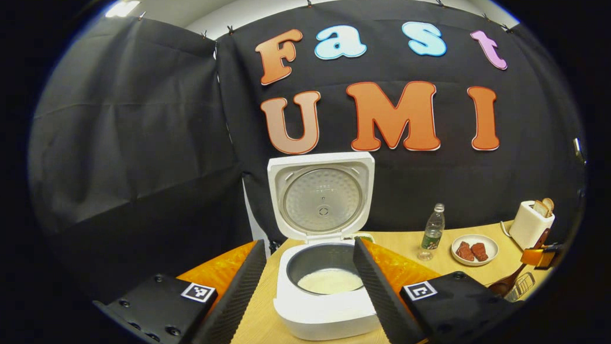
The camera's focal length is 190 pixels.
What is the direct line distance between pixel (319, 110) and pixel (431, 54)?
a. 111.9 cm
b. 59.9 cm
b.
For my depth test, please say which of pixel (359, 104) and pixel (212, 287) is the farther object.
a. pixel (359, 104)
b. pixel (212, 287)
a.
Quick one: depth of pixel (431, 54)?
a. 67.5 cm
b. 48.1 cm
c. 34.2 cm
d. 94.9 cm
b.
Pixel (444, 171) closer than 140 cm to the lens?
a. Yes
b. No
a.
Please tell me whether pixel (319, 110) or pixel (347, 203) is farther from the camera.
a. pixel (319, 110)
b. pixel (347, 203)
a.
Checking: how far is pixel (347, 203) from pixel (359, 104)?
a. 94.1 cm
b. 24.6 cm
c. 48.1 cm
c.
